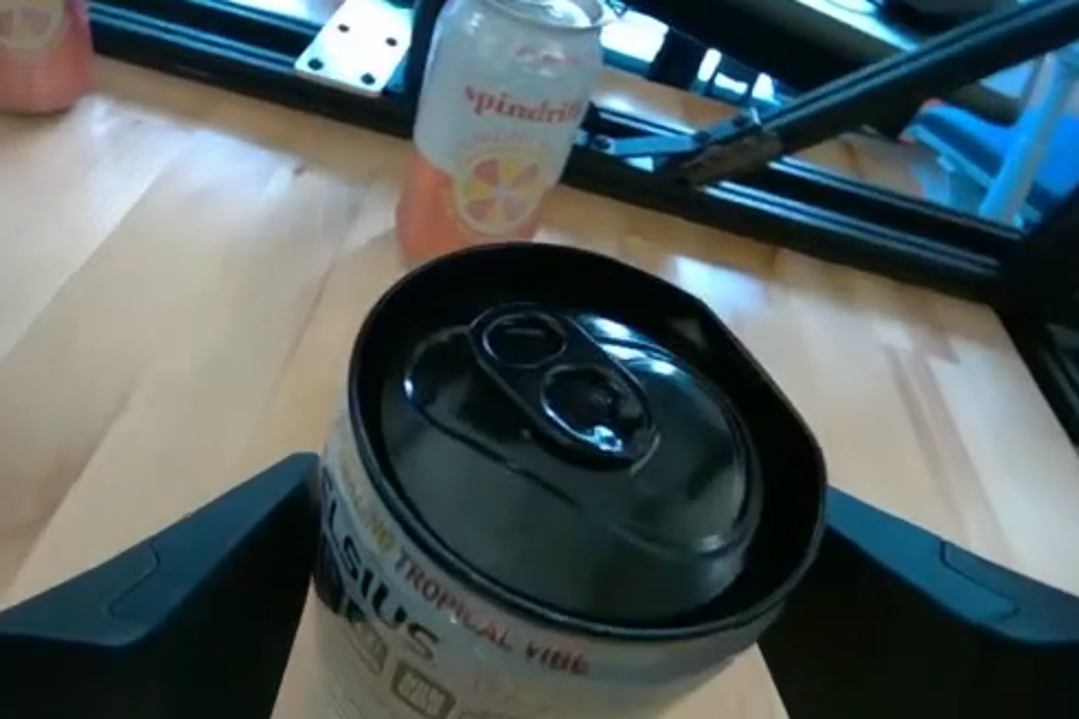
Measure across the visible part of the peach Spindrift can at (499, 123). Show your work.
True size: about 6.3 cm
Edges: (420, 103), (573, 142)
Apparent size = sqrt((573 - 420)^2 + (142 - 103)^2) = 158 px
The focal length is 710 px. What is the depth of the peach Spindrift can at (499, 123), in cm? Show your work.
Distance = focal length * true size / apparent size = 710 * 6.3 / 158 = 28.3 cm
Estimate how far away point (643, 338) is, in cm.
10.2
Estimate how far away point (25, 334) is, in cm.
25.9
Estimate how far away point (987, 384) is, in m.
0.367
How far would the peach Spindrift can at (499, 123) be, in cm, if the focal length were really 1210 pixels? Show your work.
Distance = focal length * true size / apparent size = 1210 * 6.3 / 158 = 48.2 cm
